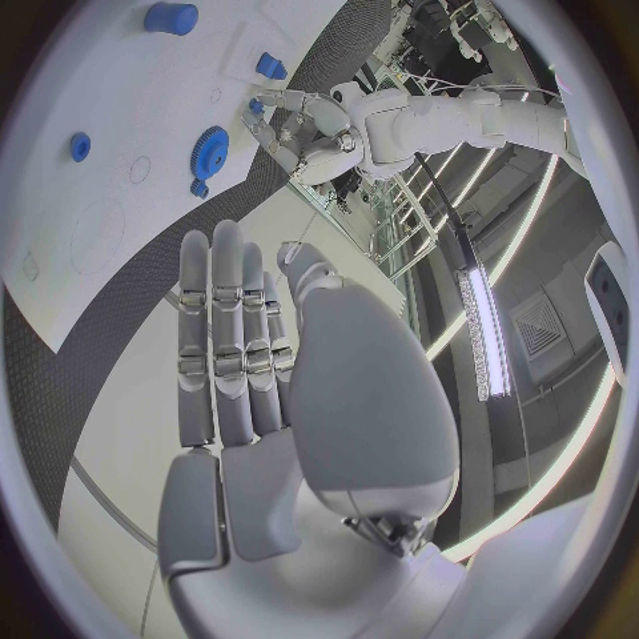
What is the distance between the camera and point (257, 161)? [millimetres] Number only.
326
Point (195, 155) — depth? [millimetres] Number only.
152
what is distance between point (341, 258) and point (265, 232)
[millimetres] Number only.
481
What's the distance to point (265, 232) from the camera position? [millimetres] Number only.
968
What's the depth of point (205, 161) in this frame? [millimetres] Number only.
167
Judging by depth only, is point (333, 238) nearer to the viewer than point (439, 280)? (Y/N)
Y
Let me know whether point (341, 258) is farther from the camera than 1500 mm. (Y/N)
N
